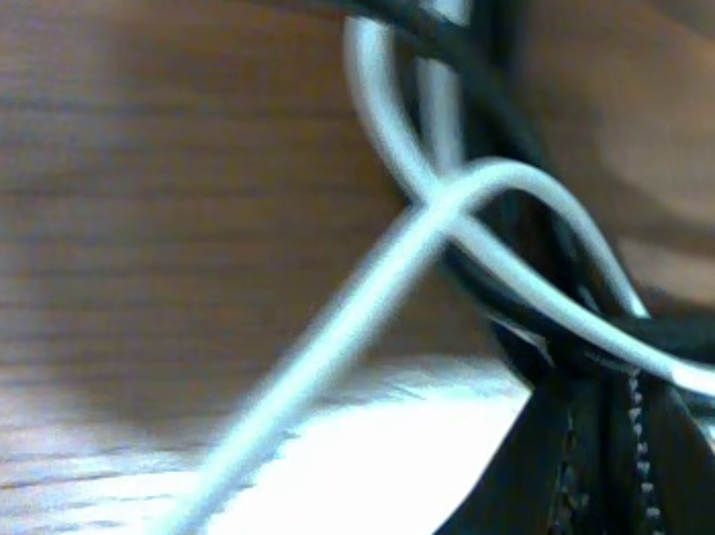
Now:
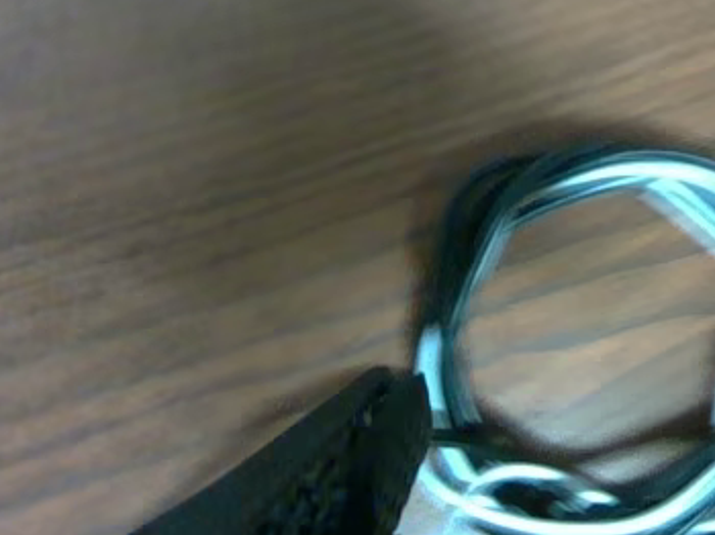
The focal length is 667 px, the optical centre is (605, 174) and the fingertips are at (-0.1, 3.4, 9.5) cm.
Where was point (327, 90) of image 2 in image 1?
out of view
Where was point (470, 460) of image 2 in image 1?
[464, 115]
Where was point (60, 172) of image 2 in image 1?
out of view
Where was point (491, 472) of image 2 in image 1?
[498, 167]
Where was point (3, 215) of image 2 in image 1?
out of view
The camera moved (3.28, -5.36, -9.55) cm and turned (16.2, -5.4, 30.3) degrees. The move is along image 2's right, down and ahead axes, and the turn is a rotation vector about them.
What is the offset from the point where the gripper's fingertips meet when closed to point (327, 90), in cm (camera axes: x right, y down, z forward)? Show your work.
In image 1: out of view, so can't triangulate
Depth ≈ 19.7 cm
Right of the camera = (x − centre x) × depth ÷ focal length = (327 − 605) × 19.7 ÷ 667 = -8.2 cm
Down from the camera = (y − centre y) × depth ÷ focal length = (90 − 174) × 19.7 ÷ 667 = -2.5 cm
Offset = (right, down, depth) − fingertips = (-8.2, -2.5, 19.7) − (-0.1, 3.4, 9.5) = (-8.1, -5.9, 10.2) cm
Between the fingers? no
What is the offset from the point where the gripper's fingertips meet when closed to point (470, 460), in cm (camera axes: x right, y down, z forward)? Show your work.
In image 1: (464, 115)
Lens distortion: small
With the camera's turn undone = (464, 115) rotated by (-16.2, 5.4, -30.3) degrees = (562, 361)
Parallax in y = 361 − 460 = -99 px
Pixels from centre = 361 − 174 = 187 px
Depth = (focal length × move down − pixels from centre × move ahead) ÷ parallax = (667 × (-5.36) − 187 × (-9.55)) ÷ (-99) = (-3575.12 − (-1785.85)) ÷ (-99) = -1789.27 ÷ (-99) = 18.1 cm
Right of the camera = (x − centre x) × depth ÷ focal length = (470 − 605) × 18.1 ÷ 667 = -3.7 cm
Down from the camera = (y − centre y) × depth ÷ focal length = (460 − 174) × 18.1 ÷ 667 = 7.8 cm
Offset = (right, down, depth) − fingertips = (-3.7, 7.8, 18.1) − (-0.1, 3.4, 9.5) = (-3.6, 4.4, 8.6) cm
Between the fingers? no
